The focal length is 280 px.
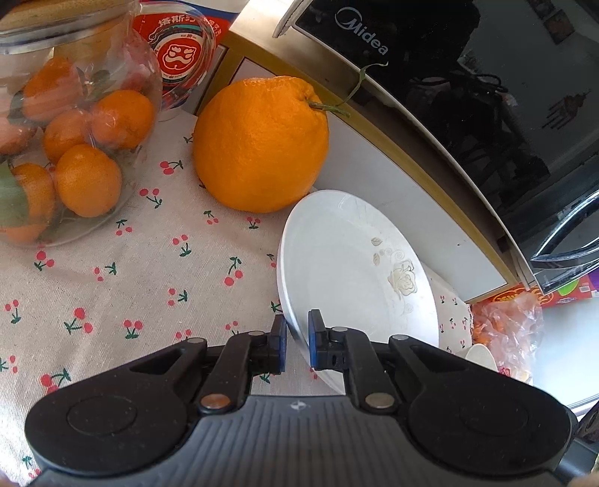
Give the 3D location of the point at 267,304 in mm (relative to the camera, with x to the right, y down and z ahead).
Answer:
(-19, 32, 179)

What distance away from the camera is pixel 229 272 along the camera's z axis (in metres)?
0.173

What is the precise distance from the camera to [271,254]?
7.75 inches

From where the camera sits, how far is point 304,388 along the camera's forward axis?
169 mm

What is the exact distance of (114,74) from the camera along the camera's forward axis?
8.1 cm

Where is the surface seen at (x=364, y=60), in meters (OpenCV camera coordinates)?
(0.041, -0.120, 0.138)

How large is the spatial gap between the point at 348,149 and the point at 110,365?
0.246m

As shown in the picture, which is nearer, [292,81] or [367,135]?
[292,81]

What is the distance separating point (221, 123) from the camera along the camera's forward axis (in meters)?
0.146

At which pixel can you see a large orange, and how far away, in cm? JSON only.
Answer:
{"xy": [261, 146], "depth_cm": 14.3}

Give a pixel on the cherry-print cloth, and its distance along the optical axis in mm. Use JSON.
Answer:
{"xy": [131, 262], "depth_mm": 137}

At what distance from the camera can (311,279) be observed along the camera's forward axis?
7.29 inches

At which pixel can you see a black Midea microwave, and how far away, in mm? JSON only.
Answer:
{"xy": [467, 86], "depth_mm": 134}

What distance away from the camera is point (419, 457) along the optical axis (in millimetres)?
39

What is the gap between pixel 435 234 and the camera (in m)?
0.300

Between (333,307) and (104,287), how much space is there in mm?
144

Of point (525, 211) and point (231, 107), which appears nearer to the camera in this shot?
point (231, 107)

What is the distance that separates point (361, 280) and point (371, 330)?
4.0 centimetres

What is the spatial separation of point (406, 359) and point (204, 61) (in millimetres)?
202

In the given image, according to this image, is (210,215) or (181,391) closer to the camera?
(181,391)
